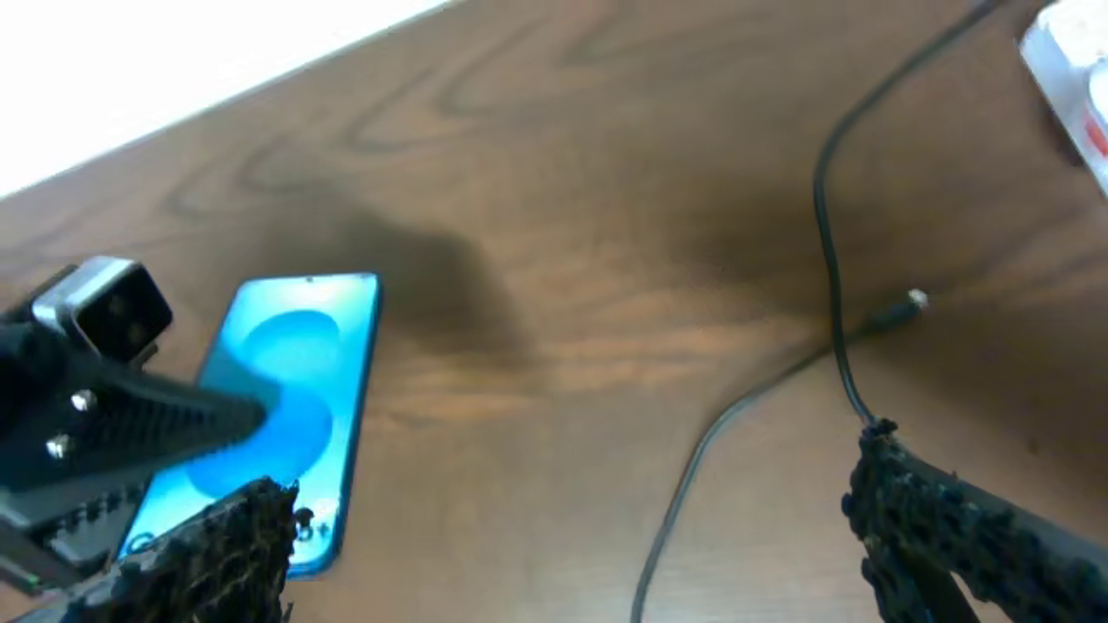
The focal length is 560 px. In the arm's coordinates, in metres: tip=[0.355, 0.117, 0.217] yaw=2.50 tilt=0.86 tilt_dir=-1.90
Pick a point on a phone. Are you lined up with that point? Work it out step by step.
Phone: at (289, 353)
Where the gripper would land, going straight down: (694, 529)
Error right in the image ≈ -0.155 m
Error up in the image ≈ 0.071 m
Image right, in the arm's axes = (cos(yaw), sin(yaw)) = (cos(2.50), sin(2.50)) = (-0.801, 0.598)
Image up, in the arm's axes = (-sin(yaw), cos(yaw)) = (-0.598, -0.801)
Move = error right × image right + error up × image up = -0.155 × (-0.801, 0.598) + 0.071 × (-0.598, -0.801) = (0.082, -0.150) m
Target = tip + move = (0.355, 0.117) + (0.082, -0.150) = (0.437, -0.033) m
Distance to move = √(0.082² + (-0.150)²) = 0.171 m
Lined up (within 0.02 m)? 0.171 ≥ 0.02, so no
